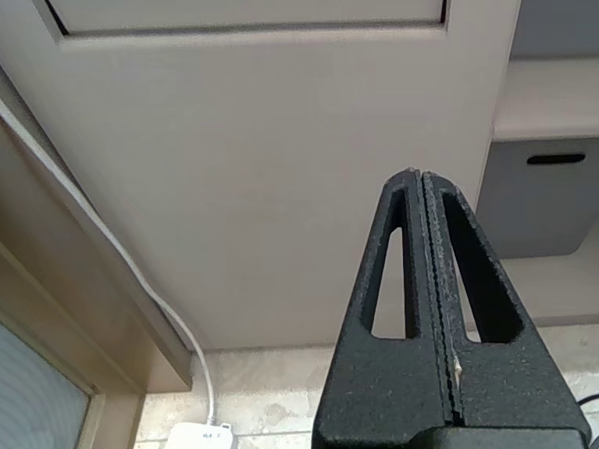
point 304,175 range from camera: 52.3 cm
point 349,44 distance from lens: 40.1 cm
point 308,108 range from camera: 45.4 cm
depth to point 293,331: 79.6 cm
